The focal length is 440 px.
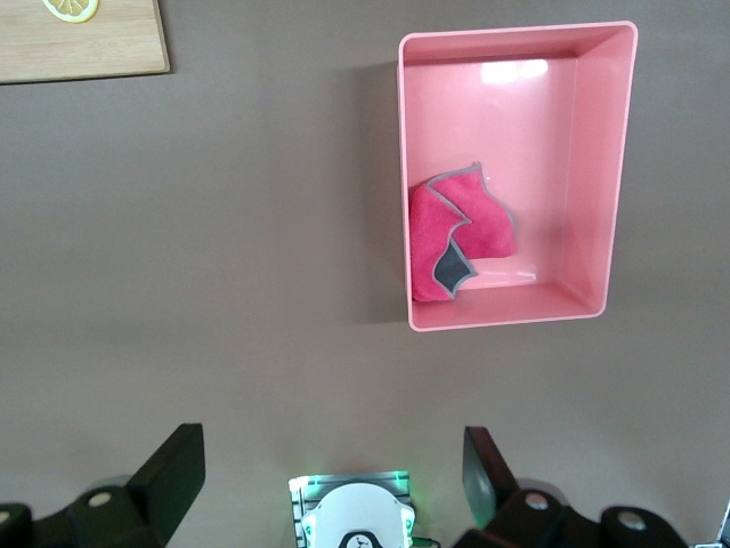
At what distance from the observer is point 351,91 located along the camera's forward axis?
1.752 ft

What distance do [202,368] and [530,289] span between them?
0.483m

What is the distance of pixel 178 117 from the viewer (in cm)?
53.3

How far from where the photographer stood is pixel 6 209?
55.7 centimetres

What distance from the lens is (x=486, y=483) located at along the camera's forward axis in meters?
0.119

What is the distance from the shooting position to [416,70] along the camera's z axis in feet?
1.734

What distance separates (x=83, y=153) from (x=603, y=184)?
0.627 m

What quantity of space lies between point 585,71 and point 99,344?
2.403 feet

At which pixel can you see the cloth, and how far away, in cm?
[462, 235], 57.3 cm

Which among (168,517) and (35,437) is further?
(35,437)

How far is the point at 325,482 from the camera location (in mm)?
720

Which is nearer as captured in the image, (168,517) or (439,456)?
(168,517)

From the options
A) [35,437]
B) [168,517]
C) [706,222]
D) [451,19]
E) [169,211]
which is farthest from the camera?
[35,437]

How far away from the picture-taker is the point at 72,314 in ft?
1.988

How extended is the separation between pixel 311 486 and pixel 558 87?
2.266 feet

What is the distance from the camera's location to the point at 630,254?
24.35 inches

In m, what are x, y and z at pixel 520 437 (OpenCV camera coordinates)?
(0.247, 0.262, 0.710)

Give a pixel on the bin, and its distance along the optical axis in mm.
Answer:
[548,126], 559 mm

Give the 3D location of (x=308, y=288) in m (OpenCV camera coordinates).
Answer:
(-0.082, 0.017, 0.612)
